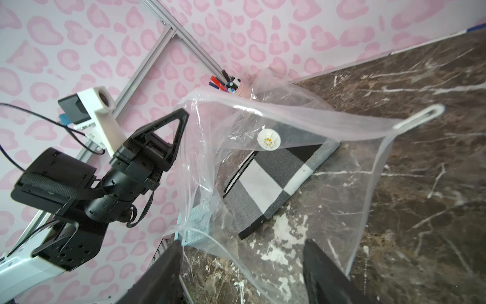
Advance the TCP 0.2 metres along its approach direction: would it remain short of the checked blanket at (x=263, y=181)?
[A] Yes [B] No
[A]

How far left or right of the fingertips is the checked blanket at (x=263, y=181)?
[A] left 0.057 metres [B] right 0.057 metres
[B]

